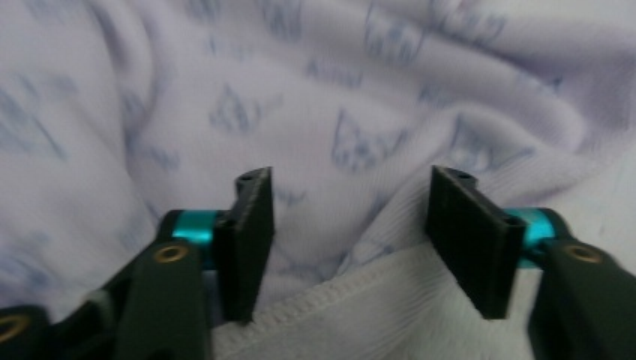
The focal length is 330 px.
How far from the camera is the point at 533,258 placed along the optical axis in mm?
69

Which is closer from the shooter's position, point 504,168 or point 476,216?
point 476,216

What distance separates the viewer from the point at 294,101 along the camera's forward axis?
0.128 m

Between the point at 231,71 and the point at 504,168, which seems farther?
the point at 231,71

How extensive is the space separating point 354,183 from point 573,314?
0.214 ft

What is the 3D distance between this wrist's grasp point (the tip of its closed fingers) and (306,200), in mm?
16

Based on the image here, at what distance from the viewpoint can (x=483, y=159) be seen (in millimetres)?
112

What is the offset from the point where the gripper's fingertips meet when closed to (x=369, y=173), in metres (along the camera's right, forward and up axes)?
(0.009, -0.003, 0.009)

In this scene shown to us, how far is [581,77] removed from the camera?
128 millimetres

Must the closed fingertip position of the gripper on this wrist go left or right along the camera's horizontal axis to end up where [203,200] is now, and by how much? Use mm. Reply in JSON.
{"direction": "left", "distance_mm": 46}

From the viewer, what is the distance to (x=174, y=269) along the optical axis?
6.0 cm

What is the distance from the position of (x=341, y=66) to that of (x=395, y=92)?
2.6 centimetres

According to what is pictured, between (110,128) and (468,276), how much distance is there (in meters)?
0.123

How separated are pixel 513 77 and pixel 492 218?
8.6cm

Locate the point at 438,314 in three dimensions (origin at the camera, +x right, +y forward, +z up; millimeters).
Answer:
(33, 89, -37)

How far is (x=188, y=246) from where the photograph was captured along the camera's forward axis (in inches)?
2.60

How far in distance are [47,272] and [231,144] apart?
6.5cm

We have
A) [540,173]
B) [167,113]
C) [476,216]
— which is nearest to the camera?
[476,216]

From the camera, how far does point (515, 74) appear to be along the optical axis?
128 millimetres

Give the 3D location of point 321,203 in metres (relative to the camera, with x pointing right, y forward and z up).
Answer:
(0.001, 0.101, -0.007)

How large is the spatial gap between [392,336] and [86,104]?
0.413 feet

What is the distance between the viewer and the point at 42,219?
0.311 ft

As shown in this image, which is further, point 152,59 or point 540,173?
point 152,59

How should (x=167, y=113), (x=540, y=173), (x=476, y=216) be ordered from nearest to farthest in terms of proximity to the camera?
(x=476, y=216) < (x=540, y=173) < (x=167, y=113)

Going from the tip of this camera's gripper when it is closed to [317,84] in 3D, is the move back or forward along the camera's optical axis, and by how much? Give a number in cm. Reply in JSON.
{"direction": "forward", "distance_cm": 2.2}

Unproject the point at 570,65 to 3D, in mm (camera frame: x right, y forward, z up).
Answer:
(100, 128, 45)

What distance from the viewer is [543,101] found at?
0.123m
